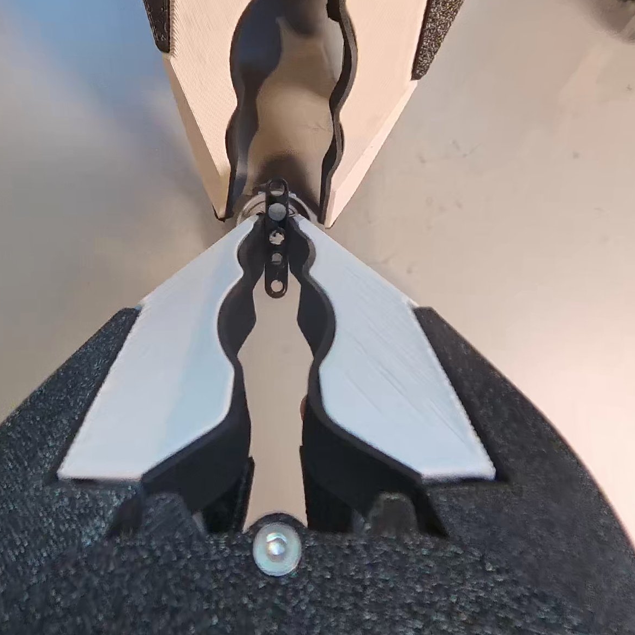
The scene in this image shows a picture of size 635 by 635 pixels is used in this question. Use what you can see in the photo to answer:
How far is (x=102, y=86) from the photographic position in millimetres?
169

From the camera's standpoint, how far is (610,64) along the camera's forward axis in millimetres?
200

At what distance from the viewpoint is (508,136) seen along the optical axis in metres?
0.194

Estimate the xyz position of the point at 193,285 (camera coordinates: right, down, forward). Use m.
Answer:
(-0.029, -0.008, 0.099)

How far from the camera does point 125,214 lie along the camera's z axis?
0.172m

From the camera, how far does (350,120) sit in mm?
140

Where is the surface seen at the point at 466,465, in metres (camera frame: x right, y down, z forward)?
(0.021, 0.021, 0.070)

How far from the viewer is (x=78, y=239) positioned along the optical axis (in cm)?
17.0

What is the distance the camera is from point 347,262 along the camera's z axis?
0.364ft

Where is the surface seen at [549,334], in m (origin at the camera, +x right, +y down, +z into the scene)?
(0.097, 0.004, 0.199)

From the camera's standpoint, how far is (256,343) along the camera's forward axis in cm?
18.2

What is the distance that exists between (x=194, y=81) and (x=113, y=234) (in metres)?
0.076

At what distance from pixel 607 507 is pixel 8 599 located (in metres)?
0.075

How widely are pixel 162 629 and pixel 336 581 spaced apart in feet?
0.062

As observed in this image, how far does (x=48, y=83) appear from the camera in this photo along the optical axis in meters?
0.166
